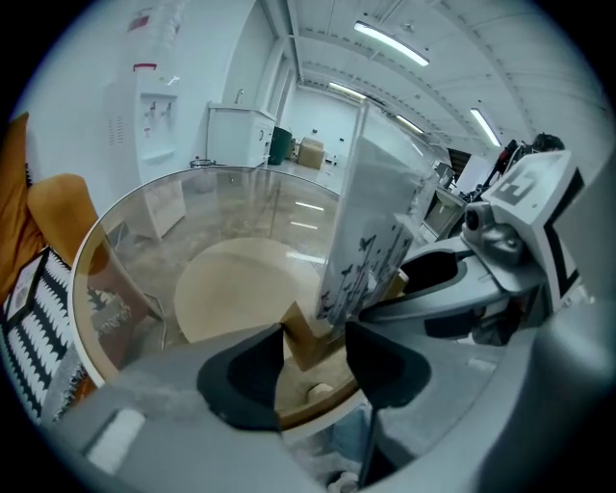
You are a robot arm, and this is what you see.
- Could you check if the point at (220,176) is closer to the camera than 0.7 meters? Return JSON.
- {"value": true}
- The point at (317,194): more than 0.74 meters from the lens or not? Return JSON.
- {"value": false}
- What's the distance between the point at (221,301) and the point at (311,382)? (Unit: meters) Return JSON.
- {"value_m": 0.384}
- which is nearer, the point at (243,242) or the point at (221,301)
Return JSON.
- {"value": "point at (221,301)"}
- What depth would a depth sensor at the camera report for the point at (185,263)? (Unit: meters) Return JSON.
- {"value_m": 0.355}
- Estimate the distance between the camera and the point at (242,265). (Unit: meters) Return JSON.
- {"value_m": 0.431}
